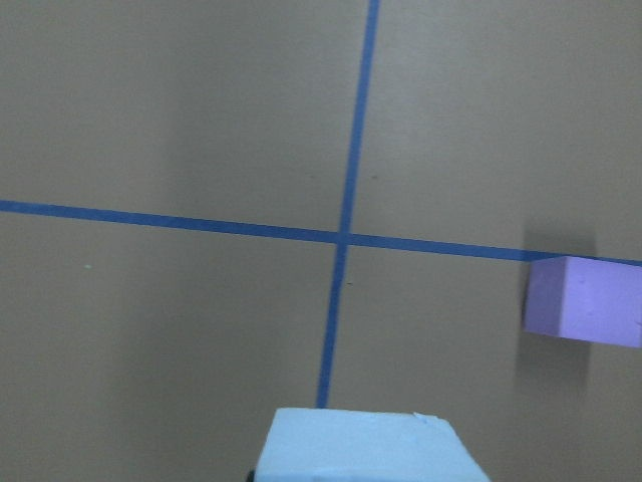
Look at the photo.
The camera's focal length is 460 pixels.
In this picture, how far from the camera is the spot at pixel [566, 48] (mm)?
Approximately 423 mm.
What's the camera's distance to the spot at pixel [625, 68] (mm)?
Roughly 422 mm from the viewpoint.
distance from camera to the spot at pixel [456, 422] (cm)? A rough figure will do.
About 38 cm from the camera.
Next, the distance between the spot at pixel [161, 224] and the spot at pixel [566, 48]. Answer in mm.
Roughly 396 mm.
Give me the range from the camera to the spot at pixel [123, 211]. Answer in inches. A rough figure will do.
Estimated at 15 in.
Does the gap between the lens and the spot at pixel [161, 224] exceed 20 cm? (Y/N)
Y
